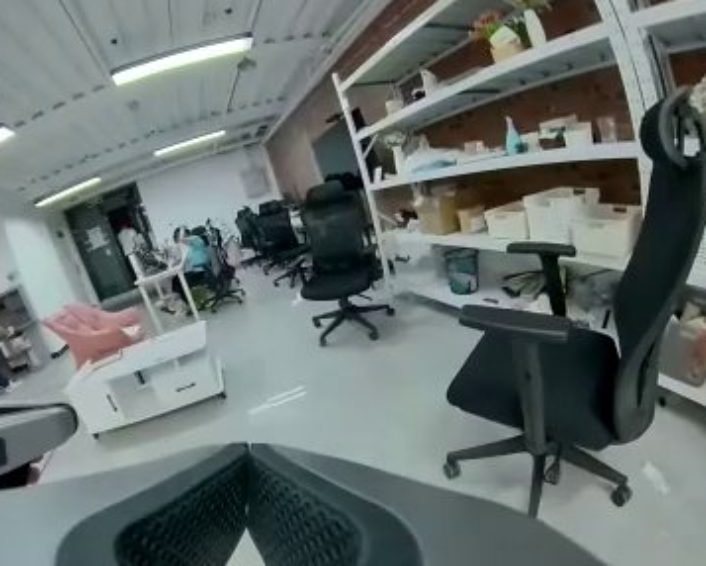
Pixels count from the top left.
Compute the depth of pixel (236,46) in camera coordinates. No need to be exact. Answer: 2.04 m
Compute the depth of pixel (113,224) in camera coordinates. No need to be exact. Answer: 4.15 m
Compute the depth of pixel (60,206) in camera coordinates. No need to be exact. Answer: 3.68 m
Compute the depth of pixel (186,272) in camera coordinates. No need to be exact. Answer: 3.49 m
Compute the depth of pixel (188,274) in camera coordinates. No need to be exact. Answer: 3.55 m
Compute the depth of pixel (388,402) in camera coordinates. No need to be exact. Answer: 1.53 m
